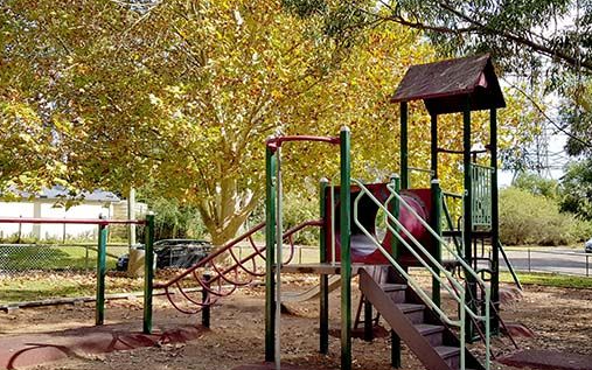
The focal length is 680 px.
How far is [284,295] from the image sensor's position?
27.4ft

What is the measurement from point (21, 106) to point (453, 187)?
9.74 metres

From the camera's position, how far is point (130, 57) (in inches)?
586

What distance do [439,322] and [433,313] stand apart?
0.17 meters

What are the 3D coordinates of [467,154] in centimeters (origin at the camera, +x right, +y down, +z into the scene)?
(235, -42, 915)

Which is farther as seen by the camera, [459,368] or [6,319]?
[6,319]

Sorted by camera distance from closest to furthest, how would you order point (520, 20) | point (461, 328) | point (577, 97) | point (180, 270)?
point (461, 328) < point (520, 20) < point (577, 97) < point (180, 270)

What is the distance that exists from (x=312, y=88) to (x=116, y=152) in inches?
180

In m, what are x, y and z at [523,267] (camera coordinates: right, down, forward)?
(9.32, 3.40, 27.25)

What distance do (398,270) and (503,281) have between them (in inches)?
523

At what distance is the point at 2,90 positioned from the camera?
14014mm

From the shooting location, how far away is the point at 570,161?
1069 inches

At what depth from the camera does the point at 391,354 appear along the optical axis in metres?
7.93

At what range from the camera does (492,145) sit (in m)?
9.73

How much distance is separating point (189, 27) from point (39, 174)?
13.7ft

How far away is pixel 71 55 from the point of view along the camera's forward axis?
50.1 ft

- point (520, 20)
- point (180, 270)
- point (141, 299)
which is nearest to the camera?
point (520, 20)

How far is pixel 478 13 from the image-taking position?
9.70 m

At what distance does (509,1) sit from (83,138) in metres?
9.62

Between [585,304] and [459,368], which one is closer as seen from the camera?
[459,368]

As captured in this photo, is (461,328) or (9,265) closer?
(461,328)

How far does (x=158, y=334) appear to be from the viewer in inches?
354

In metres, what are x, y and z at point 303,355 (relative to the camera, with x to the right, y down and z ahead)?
(0.09, 2.08, 8.30)
